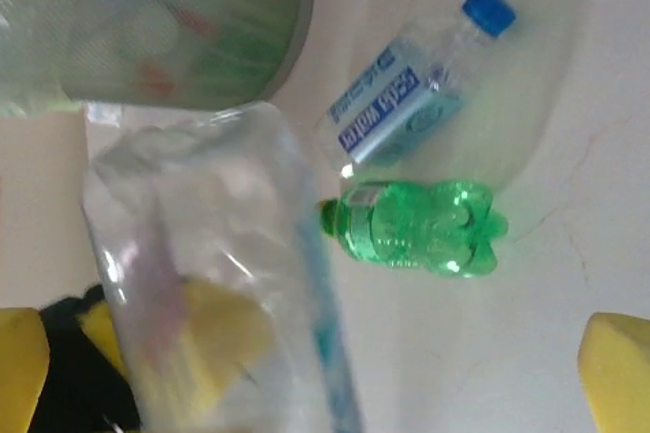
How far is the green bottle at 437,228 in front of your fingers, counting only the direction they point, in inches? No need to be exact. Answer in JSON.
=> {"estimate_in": 8}
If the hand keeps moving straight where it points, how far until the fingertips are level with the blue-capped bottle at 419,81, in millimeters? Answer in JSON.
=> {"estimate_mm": 261}
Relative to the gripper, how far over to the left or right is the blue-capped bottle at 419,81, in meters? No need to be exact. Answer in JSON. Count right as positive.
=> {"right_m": 0.07}
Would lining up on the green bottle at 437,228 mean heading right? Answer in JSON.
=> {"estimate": true}
